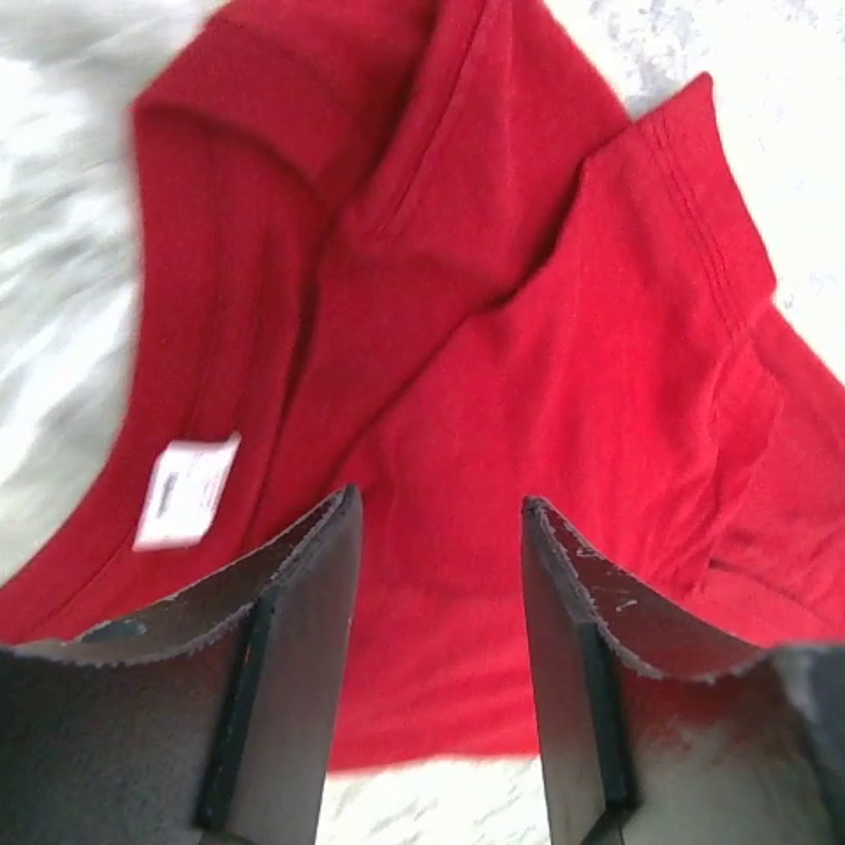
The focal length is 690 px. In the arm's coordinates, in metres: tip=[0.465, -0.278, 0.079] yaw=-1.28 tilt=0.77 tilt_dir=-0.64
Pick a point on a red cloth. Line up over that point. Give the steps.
Red cloth: at (460, 291)
Going straight down, the gripper lands at: (322, 419)
Offset right in the picture ≈ 0.042 m
Offset up in the picture ≈ 0.031 m
Picture right, in the arm's axes = (cos(yaw), sin(yaw)) = (cos(-1.28), sin(-1.28)) = (0.287, -0.958)
Picture up, in the arm's axes = (-sin(yaw), cos(yaw)) = (0.958, 0.287)
Move = offset right × picture right + offset up × picture up = 0.042 × (0.287, -0.958) + 0.031 × (0.958, 0.287) = (0.042, -0.031) m
Goal = tip + move = (0.465, -0.278) + (0.042, -0.031) = (0.507, -0.309) m
Length of the move = √(0.042² + (-0.031)²) = 0.052 m
Lined up before the move (within 0.02 m)? 0.052 ≥ 0.02, so no
